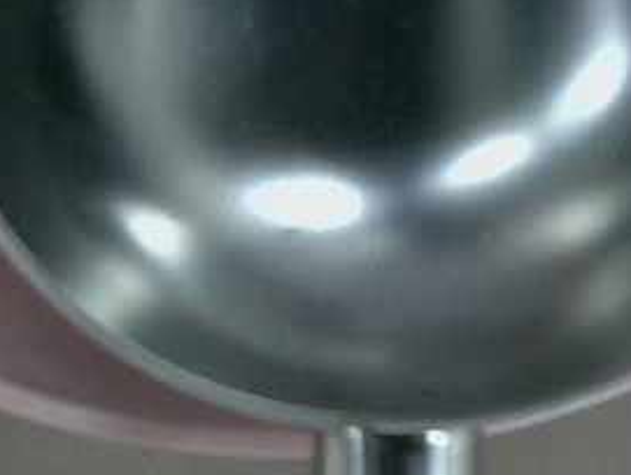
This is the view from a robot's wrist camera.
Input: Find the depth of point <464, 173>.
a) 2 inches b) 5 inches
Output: b
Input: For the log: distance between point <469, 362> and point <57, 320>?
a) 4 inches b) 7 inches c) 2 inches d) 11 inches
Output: c
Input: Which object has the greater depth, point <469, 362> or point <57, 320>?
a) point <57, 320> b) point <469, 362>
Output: a
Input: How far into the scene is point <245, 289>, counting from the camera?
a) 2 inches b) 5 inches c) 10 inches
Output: b
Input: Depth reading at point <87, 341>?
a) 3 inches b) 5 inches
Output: b
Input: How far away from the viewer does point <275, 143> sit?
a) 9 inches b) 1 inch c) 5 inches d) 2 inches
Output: c
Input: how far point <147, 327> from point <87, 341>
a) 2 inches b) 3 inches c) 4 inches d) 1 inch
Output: d
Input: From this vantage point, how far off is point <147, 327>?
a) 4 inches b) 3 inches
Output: a
